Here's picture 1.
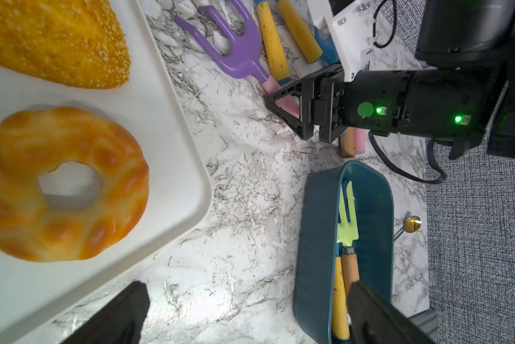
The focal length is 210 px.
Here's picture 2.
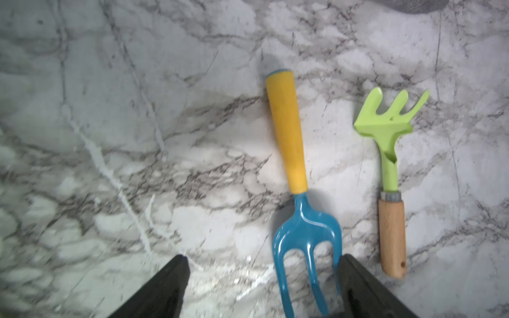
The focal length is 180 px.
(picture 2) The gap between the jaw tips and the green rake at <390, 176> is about one hundred sixty-six millimetres.
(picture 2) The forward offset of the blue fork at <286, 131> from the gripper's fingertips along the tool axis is eighty-four millimetres.
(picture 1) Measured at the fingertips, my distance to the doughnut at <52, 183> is one hundred sixty-two millimetres.
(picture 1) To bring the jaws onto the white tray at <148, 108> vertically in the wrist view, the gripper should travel forty-six millimetres up.
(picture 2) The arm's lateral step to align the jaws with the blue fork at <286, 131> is twenty-three millimetres right.
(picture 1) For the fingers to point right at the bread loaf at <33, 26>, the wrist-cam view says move up.
